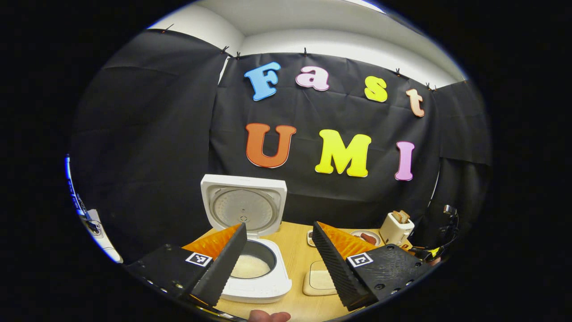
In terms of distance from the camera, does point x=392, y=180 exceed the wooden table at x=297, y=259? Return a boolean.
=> True
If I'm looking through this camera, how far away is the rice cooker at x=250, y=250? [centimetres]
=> 39.8 cm
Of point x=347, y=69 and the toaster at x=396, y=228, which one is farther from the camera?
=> Point x=347, y=69
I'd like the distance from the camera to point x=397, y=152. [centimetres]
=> 69.3 cm
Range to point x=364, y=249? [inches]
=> 3.0 in
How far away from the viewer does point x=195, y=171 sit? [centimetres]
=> 76.8 cm
